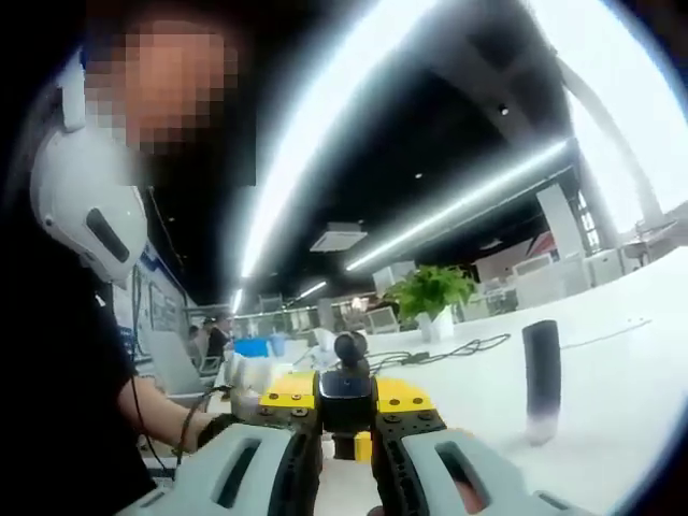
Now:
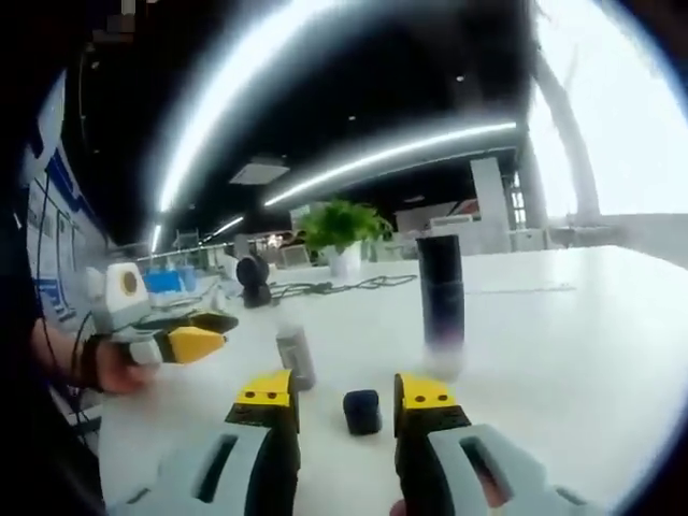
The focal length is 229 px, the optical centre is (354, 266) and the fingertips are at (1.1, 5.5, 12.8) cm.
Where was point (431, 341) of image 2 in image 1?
[533, 413]
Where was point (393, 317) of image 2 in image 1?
[494, 386]
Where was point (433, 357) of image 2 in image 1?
[534, 427]
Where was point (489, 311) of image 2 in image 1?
[580, 365]
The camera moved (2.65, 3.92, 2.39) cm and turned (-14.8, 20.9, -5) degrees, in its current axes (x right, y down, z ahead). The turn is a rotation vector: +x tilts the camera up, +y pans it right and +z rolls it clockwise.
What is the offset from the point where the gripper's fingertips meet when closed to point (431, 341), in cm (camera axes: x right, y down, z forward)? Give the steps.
Same point in image 1: (533, 413)
Lens distortion: too large to triangulate
Estimated depth ≈ 17.5 cm
Right of the camera ≈ 6.4 cm
Down from the camera ≈ 6.2 cm
From the fingertips = (right, down, depth) − fingertips = (6.4, 6.2, 17.5) − (1.1, 5.5, 12.8) = (5.3, 0.7, 4.7) cm
Between the fingers? no
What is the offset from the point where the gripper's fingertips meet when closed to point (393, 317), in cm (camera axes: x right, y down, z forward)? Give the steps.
Same point in image 1: (494, 386)
Lens distortion: too large to triangulate
Estimated depth ≈ 35.5 cm
Right of the camera ≈ 6.2 cm
Down from the camera ≈ 8.2 cm
From the fingertips = (right, down, depth) − fingertips = (6.2, 8.2, 35.5) − (1.1, 5.5, 12.8) = (5.1, 2.7, 22.7) cm
Between the fingers? no
